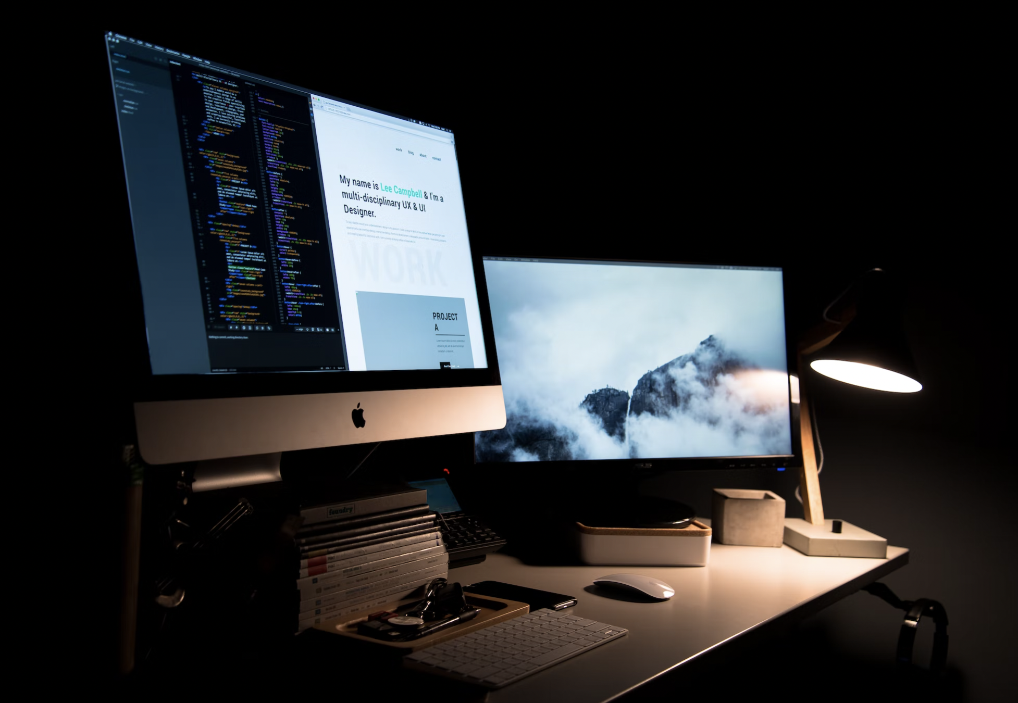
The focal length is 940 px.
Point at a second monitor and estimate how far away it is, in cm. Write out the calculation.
Pixel: (640, 363)
Edge pixels: (499, 354), (786, 375)
Span in pixels = sqrt((786 - 499)^2 + (375 - 354)^2) = 288 px
Actual span ≈ 50.2 cm
Distance from the camera = focal length * actual span / span in pixels = 940 * 50.2 / 288 = 163.8 cm
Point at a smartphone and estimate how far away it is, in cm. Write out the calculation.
Pixel: (521, 594)
Edge pixels: (463, 586), (575, 603)
Span in pixels = sqrt((575 - 463)^2 + (603 - 586)^2) = 113 px
Actual span ≈ 14.4 cm
Distance from the camera = focal length * actual span / span in pixels = 940 * 14.4 / 113 = 119.8 cm
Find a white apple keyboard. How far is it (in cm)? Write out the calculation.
Pixel: (513, 647)
Edge pixels: (405, 665), (625, 629)
Span in pixels = sqrt((625 - 405)^2 + (665 - 629)^2) = 223 px
Actual span ≈ 23.9 cm
Distance from the camera = focal length * actual span / span in pixels = 940 * 23.9 / 223 = 100.7 cm
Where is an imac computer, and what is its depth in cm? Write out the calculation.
Pixel: (294, 266)
Edge pixels: (111, 32), (413, 435)
Span in pixels = sqrt((413 - 111)^2 + (435 - 32)^2) = 504 px
Actual span ≈ 62.8 cm
Distance from the camera = focal length * actual span / span in pixels = 940 * 62.8 / 504 = 117.1 cm
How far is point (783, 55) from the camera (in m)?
1.998
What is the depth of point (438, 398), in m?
1.299
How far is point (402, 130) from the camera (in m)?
1.363
